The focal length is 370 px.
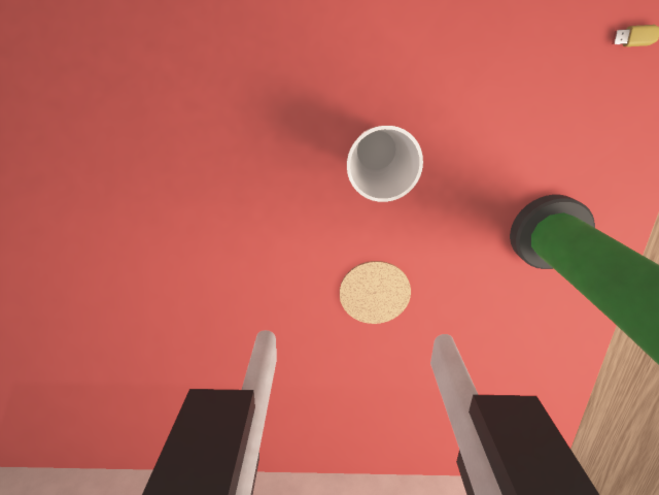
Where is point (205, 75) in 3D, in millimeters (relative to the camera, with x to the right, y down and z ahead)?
(-131, -181, 394)

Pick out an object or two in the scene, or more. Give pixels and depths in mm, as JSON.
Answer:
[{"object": "coaster", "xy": [375, 292], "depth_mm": 491}, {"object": "cup", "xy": [384, 163], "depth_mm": 423}, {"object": "USB stick", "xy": [636, 35], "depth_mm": 363}]

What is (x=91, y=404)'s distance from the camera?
588 mm

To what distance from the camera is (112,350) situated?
1.783 feet

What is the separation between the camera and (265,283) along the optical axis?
0.49 metres

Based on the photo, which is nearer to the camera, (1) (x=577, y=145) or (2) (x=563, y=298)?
(1) (x=577, y=145)

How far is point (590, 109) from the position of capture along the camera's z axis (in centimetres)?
40.0

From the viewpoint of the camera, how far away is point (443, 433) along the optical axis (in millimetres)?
598

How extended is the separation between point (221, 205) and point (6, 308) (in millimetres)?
352

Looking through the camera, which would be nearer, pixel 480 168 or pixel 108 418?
pixel 480 168

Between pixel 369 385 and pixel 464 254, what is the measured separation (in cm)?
24.4

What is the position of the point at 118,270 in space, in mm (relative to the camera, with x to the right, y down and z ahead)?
(-276, 30, 490)

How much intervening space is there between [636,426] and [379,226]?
1.95m

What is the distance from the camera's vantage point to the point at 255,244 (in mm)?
472

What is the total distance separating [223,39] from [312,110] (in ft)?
0.37

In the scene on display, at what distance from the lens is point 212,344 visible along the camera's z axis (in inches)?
21.11

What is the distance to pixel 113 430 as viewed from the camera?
2.001 ft

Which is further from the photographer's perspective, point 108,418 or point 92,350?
point 108,418
